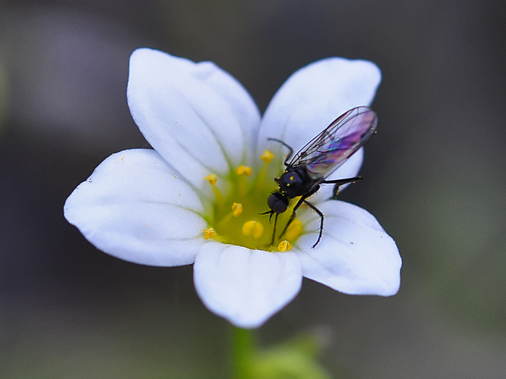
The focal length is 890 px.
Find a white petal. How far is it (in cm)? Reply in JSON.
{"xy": [192, 114], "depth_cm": 3.5}
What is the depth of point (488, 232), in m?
0.05
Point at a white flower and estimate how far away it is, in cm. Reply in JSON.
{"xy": [204, 205], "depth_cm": 3.6}
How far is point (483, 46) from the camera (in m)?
0.05
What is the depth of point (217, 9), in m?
0.05
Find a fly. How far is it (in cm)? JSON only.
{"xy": [320, 163], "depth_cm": 3.4}
